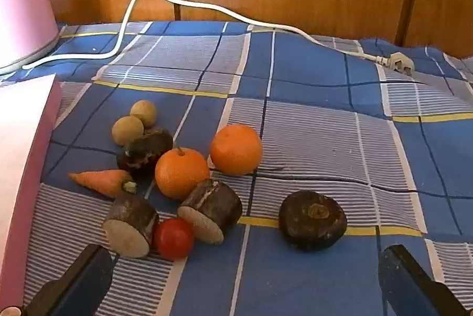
The straight-line distance between the tomato at (174, 235) and the carrot at (109, 182) is 7 centimeters.
Seen from the camera, of the pink electric kettle and the tomato the further one is the pink electric kettle.
The estimated depth of the carrot from the camera is 22 centimeters.
